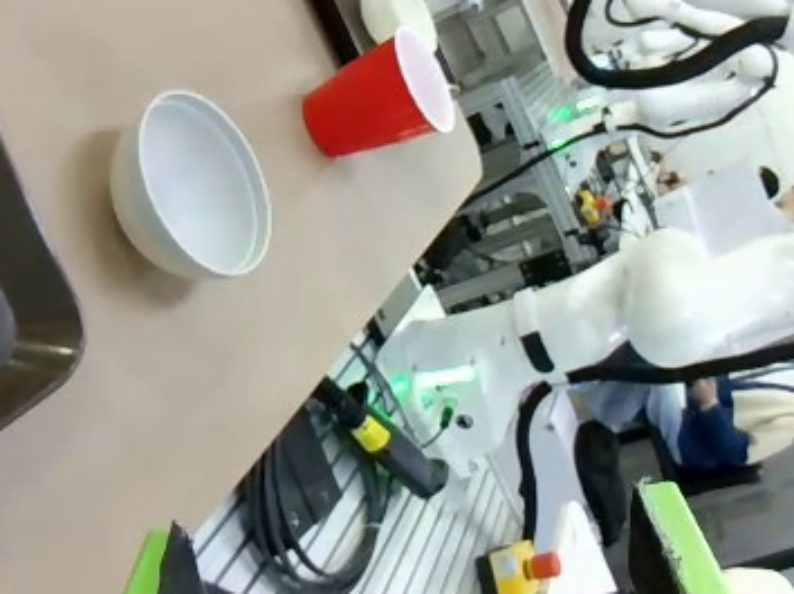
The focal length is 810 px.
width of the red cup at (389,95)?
roughly 7.6 centimetres

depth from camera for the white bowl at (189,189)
roughly 49.7 centimetres

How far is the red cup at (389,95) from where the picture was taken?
roughly 64.1 centimetres

